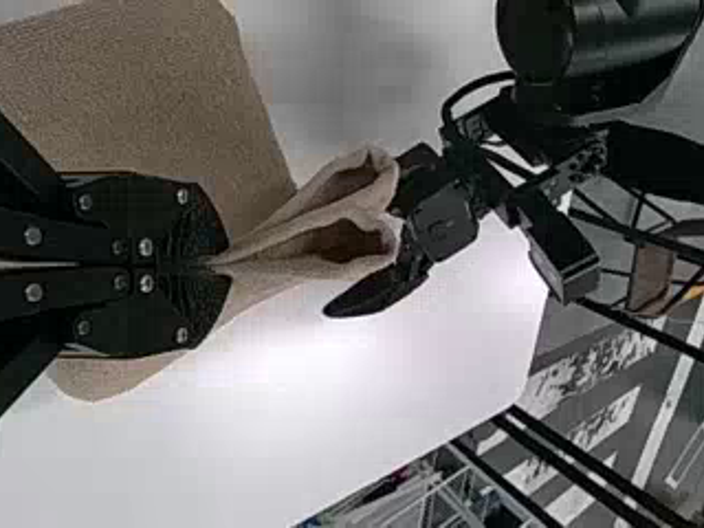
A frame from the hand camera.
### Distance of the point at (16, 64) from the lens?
around 26.4 centimetres

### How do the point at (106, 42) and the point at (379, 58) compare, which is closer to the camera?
the point at (106, 42)

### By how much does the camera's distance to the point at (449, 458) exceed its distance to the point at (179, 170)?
around 181.1 centimetres

